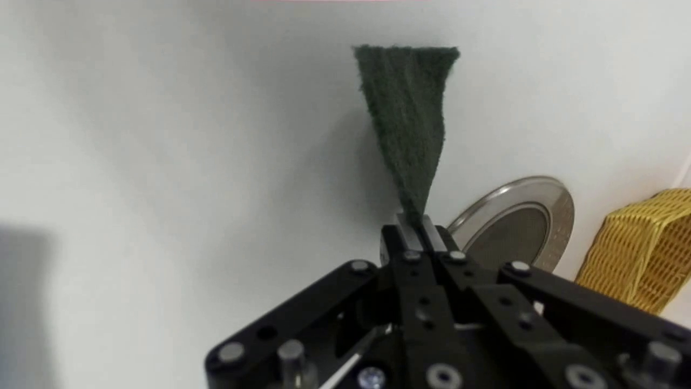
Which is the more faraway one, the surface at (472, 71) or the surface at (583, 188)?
The surface at (583, 188)
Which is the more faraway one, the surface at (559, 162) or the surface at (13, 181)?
The surface at (559, 162)
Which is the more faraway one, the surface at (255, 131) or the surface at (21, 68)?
The surface at (255, 131)
